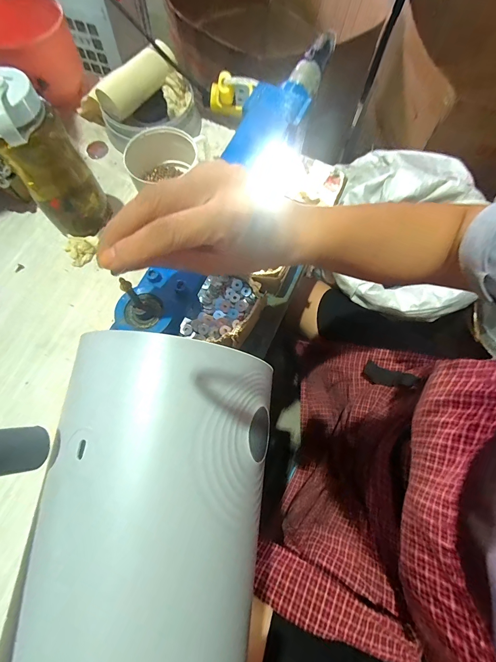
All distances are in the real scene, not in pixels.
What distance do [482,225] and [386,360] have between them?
0.32m

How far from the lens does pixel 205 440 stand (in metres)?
0.20

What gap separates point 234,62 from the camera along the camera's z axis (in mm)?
876

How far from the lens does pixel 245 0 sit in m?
1.16

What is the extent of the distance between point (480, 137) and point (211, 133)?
792 millimetres

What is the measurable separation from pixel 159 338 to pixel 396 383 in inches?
17.47

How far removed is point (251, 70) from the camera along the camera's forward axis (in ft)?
2.87

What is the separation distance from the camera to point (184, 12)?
1.14 meters

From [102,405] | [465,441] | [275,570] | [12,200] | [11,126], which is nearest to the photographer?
[102,405]

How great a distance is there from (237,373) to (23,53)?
0.66 meters

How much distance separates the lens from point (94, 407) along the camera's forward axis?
0.19 metres

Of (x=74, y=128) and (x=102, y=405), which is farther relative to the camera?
(x=74, y=128)

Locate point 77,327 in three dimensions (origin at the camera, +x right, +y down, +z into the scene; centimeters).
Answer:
(-25.6, -0.6, 47.3)

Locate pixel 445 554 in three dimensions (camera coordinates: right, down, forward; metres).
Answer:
(0.131, 0.149, 0.209)

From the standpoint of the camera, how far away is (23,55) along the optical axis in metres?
0.50

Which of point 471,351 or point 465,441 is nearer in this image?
point 465,441

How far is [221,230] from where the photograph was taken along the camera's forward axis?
0.18 meters

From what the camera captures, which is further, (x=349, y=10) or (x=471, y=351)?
(x=349, y=10)

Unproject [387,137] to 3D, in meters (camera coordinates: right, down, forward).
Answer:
(0.505, -0.697, 1.136)

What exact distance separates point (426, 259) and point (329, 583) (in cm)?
36.4

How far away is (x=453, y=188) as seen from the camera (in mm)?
618

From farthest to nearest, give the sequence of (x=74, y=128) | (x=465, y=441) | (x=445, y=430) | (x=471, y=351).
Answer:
(x=471, y=351), (x=74, y=128), (x=445, y=430), (x=465, y=441)

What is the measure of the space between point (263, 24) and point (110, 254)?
151.2cm
